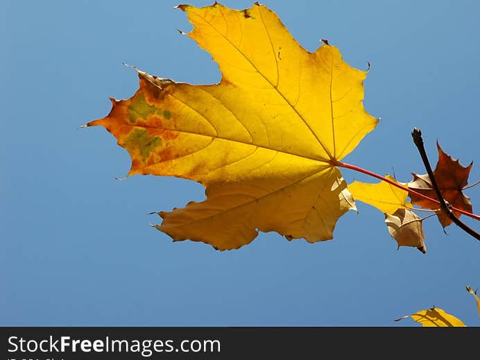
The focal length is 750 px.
What's the distance to pixel (267, 35) from the camera position?
(1) 138mm
(2) 380mm
(3) 83mm
(4) 229mm
Answer: (2) 380mm
How much is the distance from the small yellow leaf at pixel (435, 318) to the leaf stem at pixel (406, 189)?
(1) 13mm
(2) 50mm
(3) 25mm
(4) 100mm
Answer: (4) 100mm
The small yellow leaf at pixel (435, 318) — depth?
(1) 316mm
(2) 458mm
(3) 218mm
Answer: (2) 458mm
In the actual world, pixel (267, 35) is how far from the yellow maple leaf at pixel (248, 132)?
(1) 55mm
(2) 89mm
Answer: (1) 55mm
What's the range from the camera to pixel (326, 80)?
(1) 393mm
(2) 596mm
Answer: (1) 393mm
How far into the scene is pixel (157, 91), counting from the camera?
(1) 625mm
(2) 380mm
Answer: (2) 380mm
Is the leaf stem at pixel (406, 189) in excess of 700mm from the lens?
(1) Yes
(2) No
Answer: (2) No
Does the yellow maple leaf at pixel (248, 132) sit beyond the 200mm mark from the camera?
(1) Yes
(2) No
Answer: (1) Yes
